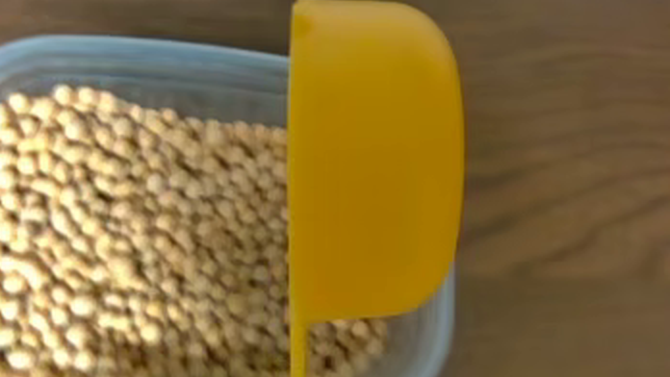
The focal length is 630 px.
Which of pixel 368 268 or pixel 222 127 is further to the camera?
pixel 222 127

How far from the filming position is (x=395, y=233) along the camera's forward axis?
0.326 feet

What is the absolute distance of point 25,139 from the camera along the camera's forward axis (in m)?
0.186

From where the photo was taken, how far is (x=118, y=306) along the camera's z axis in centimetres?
19.1

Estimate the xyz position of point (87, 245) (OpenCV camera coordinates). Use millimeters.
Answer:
(-78, 18, 190)

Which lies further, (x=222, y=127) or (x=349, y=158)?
(x=222, y=127)

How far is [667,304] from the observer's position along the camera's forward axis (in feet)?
1.043

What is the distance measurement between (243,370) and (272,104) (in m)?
0.090

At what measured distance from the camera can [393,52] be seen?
0.338ft

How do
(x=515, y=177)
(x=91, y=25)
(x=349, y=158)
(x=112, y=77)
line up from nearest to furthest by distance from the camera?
(x=349, y=158)
(x=112, y=77)
(x=91, y=25)
(x=515, y=177)

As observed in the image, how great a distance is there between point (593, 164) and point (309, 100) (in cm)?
26.3

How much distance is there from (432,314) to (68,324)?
112mm

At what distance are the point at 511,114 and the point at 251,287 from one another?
16.5 cm

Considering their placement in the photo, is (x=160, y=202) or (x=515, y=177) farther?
(x=515, y=177)

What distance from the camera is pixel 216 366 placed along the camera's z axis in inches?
7.95

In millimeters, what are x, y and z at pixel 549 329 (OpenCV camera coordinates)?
(99, 66, 294)

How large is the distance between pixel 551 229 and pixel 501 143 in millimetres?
48

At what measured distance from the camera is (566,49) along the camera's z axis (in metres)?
0.335

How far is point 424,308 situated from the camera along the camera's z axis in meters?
0.199

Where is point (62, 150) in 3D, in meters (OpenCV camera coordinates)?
(-0.085, -0.012, 0.190)

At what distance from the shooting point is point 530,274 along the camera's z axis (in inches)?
11.71

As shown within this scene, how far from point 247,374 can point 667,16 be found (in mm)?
307

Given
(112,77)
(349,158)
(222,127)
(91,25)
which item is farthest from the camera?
(91,25)
